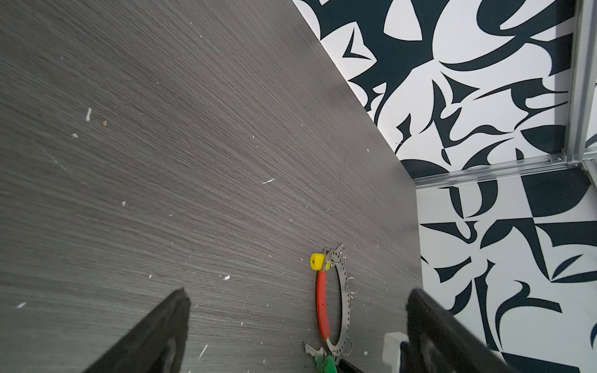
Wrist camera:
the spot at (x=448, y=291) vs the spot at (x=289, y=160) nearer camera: The spot at (x=289, y=160).
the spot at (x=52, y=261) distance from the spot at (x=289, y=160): 258 millimeters.
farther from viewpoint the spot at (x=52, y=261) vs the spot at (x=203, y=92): The spot at (x=203, y=92).
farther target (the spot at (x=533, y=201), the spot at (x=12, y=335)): The spot at (x=533, y=201).
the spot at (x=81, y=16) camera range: 180 millimeters.
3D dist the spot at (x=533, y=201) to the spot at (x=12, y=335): 1044 millimeters.
